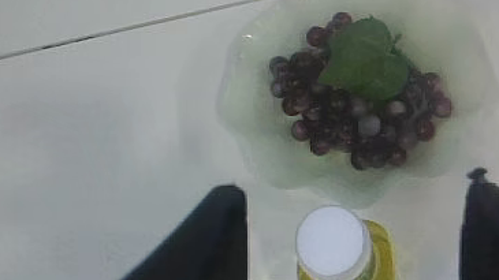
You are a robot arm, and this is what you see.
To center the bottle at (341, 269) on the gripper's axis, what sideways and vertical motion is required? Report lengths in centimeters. 0.3 left, 15.9 down
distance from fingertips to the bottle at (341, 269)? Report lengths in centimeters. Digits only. 24.8
